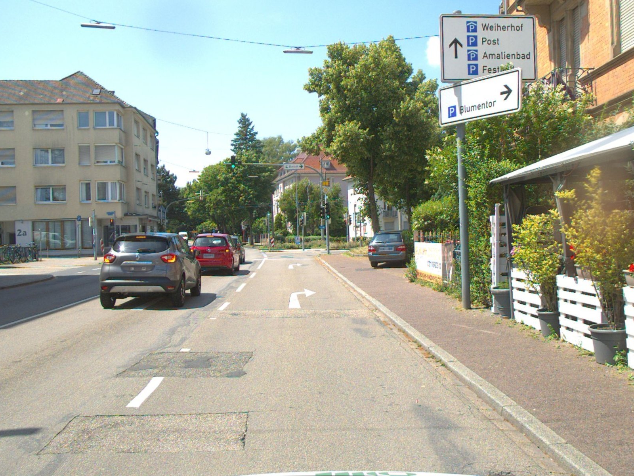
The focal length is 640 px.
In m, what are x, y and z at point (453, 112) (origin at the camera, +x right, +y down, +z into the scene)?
(2.56, -2.24, 11.94)

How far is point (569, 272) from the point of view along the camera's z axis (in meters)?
8.11

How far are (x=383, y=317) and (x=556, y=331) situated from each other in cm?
430

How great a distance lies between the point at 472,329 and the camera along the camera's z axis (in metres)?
9.80

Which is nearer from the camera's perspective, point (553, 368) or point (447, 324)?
point (553, 368)

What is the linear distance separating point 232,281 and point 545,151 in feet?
41.3

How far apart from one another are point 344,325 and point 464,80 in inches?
190

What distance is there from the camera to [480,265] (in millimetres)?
12111

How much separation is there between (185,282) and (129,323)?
2.77 m

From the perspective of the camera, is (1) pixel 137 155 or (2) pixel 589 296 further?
(1) pixel 137 155

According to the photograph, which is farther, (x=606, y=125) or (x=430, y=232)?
(x=430, y=232)

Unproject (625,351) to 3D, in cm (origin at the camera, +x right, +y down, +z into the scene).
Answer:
(328, 115, 672)

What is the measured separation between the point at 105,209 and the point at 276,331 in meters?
47.1

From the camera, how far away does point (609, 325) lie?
717cm

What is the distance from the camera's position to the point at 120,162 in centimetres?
5536

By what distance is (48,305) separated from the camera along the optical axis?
50.1 feet

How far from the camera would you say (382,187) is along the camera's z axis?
44706 millimetres

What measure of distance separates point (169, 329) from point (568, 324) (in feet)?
20.5

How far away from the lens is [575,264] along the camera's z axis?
798 centimetres

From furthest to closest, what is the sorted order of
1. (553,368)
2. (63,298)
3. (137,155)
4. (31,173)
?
(137,155) > (31,173) > (63,298) > (553,368)

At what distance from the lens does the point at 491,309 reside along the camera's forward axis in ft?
37.9

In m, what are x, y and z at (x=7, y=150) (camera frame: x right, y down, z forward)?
(-25.54, -6.83, 53.36)

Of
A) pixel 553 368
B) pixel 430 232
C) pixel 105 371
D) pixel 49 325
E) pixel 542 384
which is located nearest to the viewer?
pixel 542 384
